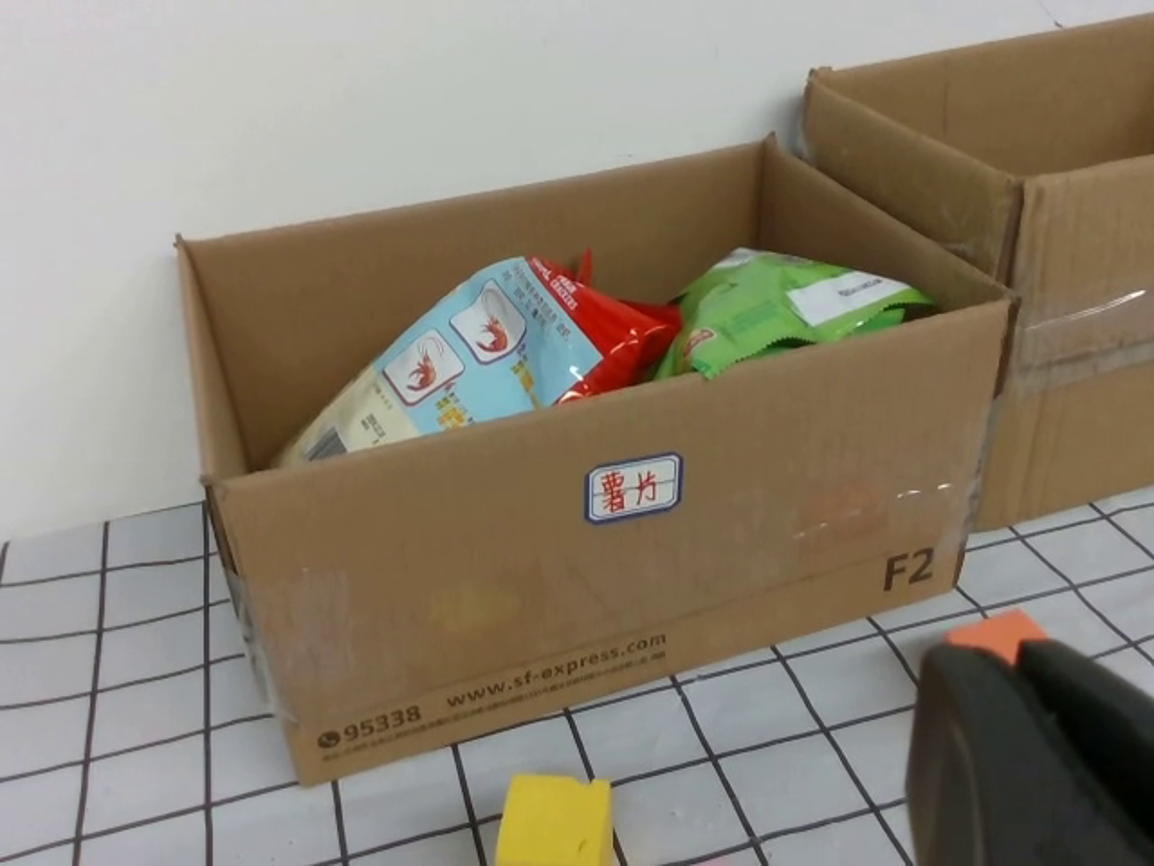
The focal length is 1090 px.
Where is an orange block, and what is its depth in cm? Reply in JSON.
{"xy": [999, 632], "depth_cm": 44.5}
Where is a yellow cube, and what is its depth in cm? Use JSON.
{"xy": [559, 819], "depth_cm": 37.6}
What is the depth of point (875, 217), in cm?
49.8
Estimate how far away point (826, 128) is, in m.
0.551
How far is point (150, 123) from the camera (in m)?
0.490
